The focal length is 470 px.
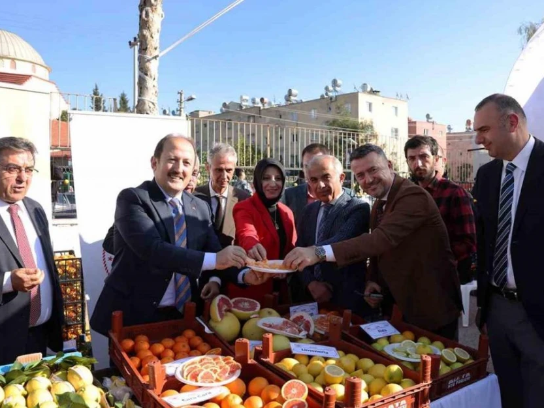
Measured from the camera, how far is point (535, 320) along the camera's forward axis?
2.26 m

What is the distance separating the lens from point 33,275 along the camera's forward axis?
2.41 m

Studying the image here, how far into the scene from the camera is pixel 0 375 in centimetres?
190

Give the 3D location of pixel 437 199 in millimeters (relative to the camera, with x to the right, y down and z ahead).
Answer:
(1382, -38, 3836)

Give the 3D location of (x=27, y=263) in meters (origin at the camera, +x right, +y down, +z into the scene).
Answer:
(-1.37, 0.33, 2.68)

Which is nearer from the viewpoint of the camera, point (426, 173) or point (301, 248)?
point (301, 248)

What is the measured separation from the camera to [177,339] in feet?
7.63

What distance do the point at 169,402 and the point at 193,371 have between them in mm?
206

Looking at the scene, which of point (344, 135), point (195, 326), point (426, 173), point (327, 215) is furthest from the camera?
point (344, 135)

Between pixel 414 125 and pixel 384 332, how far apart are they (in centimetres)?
6224

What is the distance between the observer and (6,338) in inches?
99.0

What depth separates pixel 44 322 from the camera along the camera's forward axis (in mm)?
2792

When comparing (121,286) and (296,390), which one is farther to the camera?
(121,286)

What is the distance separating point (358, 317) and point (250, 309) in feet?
2.04

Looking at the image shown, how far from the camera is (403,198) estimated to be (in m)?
2.73

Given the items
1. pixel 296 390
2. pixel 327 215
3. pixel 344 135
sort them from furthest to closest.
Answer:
pixel 344 135
pixel 327 215
pixel 296 390

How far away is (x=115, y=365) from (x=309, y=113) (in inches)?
1834

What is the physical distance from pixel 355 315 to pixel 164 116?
2800 millimetres

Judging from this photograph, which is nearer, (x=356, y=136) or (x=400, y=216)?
(x=400, y=216)

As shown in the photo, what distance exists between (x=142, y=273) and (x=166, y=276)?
0.13 metres

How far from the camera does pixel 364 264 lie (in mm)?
3264

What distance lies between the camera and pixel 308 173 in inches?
128

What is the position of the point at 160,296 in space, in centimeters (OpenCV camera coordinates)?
(-61, 51, 261)
